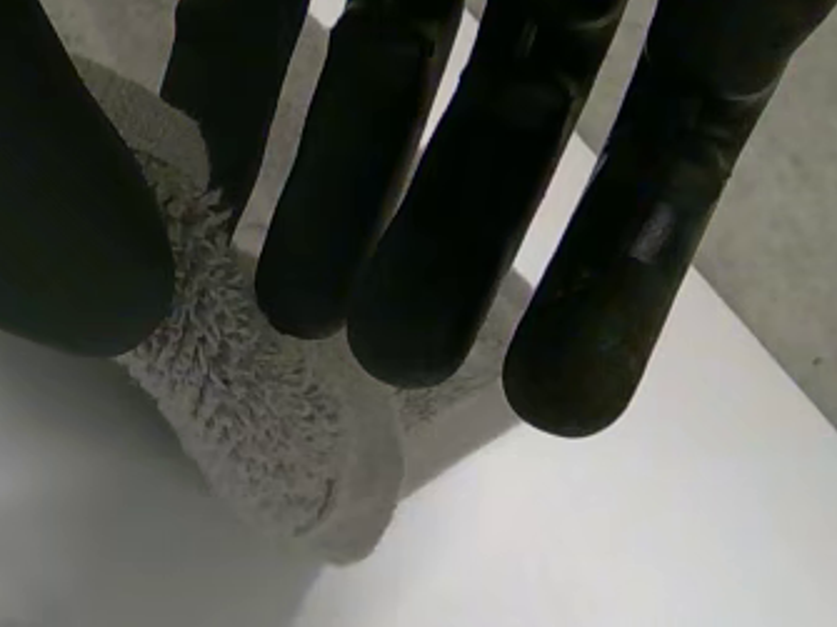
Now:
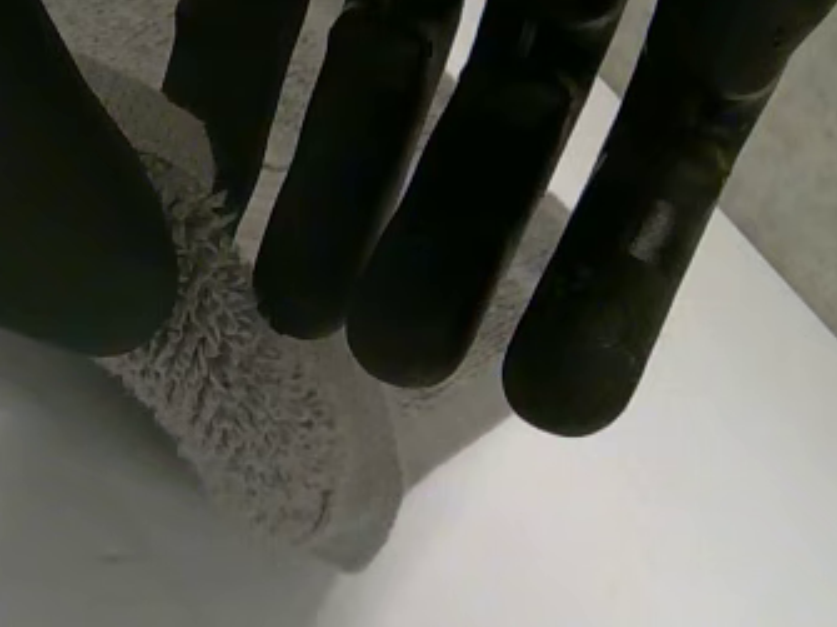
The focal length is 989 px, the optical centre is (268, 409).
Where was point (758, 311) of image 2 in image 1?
[706, 351]
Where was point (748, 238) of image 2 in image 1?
[704, 277]
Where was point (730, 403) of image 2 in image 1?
[665, 447]
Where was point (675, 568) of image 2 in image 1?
[588, 615]
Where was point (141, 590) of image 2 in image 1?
out of view
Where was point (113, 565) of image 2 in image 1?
out of view
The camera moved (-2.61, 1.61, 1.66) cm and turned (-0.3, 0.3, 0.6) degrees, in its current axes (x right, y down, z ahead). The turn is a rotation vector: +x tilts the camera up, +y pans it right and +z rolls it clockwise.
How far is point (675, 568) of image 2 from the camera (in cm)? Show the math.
Match in image 1: (588, 615)
Lens distortion: small
Without the rotation = (588, 615) rotated by (0.3, -0.3, -0.6) degrees = (584, 606)
Parallax in x = 584 - 675 = -91 px
Pixels from centre = 584 - 268 = 316 px
Depth = (focal length * move right - pixels from centre * move ahead) / parallax = (989 * (-2.61) - 316 * 1.66) / (-91) = (-2581.29 - 524.56) / (-91) = -3105.85 / (-91) = 34.1 cm
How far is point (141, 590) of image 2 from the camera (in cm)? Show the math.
Match in image 1: out of view, so can't triangulate
Depth by eye: about 20.3 cm
